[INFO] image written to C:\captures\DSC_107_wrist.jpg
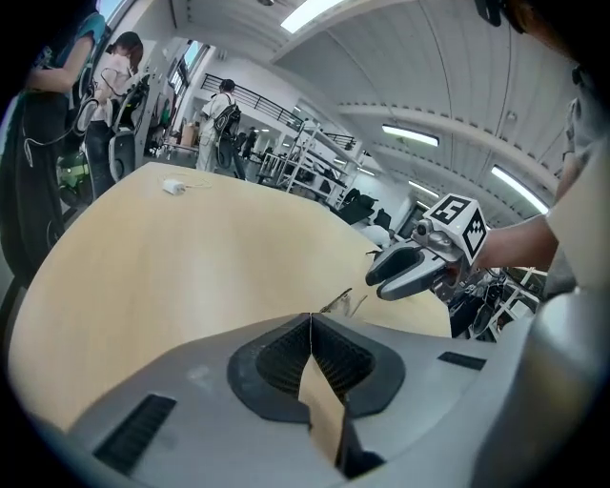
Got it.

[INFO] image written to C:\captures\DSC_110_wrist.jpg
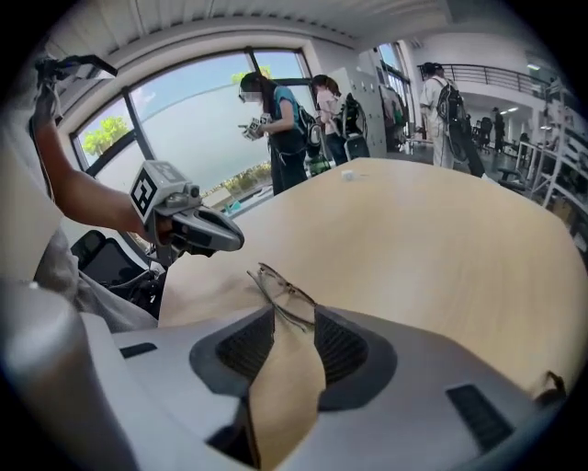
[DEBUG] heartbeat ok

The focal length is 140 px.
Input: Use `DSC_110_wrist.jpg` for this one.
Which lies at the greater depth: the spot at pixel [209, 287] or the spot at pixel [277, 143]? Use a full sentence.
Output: Seen from the camera, of the spot at pixel [209, 287] and the spot at pixel [277, 143] the further one is the spot at pixel [277, 143].
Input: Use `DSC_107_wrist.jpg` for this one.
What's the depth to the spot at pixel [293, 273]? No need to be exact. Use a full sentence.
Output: The photo places the spot at pixel [293, 273] at a depth of 23 cm.
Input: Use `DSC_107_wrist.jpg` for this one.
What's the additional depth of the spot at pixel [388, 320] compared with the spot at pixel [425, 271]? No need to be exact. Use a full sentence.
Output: The front-to-back separation from the spot at pixel [425, 271] back to the spot at pixel [388, 320] is 8 cm.
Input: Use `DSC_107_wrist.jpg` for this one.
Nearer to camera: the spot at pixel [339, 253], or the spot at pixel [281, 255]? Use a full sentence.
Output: Depth-wise, of the spot at pixel [339, 253] and the spot at pixel [281, 255], the nearer is the spot at pixel [281, 255].
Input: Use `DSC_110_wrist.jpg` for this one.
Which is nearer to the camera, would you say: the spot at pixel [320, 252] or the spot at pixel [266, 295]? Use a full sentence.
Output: For the spot at pixel [320, 252] versus the spot at pixel [266, 295], closer to the camera is the spot at pixel [266, 295].
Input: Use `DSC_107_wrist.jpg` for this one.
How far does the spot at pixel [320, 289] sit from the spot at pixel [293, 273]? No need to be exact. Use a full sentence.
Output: In the real scene, the spot at pixel [293, 273] and the spot at pixel [320, 289] are separated by 5 cm, point to point.
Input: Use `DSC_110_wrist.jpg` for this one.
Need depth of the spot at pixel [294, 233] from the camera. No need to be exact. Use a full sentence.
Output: The photo places the spot at pixel [294, 233] at a depth of 28 cm.
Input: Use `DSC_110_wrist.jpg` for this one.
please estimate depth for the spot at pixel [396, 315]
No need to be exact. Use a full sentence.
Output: In camera coordinates, the spot at pixel [396, 315] has a depth of 12 cm.
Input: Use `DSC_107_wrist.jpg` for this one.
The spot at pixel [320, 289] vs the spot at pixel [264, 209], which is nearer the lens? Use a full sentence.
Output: Comparing how far the spot at pixel [320, 289] and the spot at pixel [264, 209] are from the camera, the nearer is the spot at pixel [320, 289].
